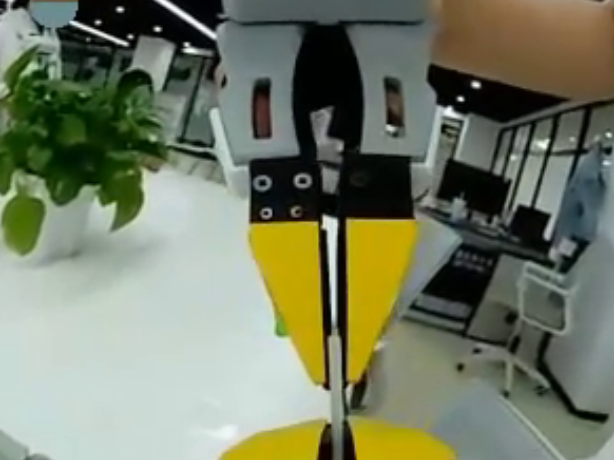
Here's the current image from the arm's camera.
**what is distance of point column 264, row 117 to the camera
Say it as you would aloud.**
Fourteen centimetres

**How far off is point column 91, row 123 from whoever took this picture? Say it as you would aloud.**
Fifty-nine centimetres

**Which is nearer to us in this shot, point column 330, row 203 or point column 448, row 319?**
Point column 330, row 203

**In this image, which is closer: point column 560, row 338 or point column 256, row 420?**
Point column 256, row 420

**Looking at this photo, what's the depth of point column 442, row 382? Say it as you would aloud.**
Two hundred sixteen centimetres

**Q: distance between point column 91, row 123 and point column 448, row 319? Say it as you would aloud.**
Two hundred eighty-four centimetres

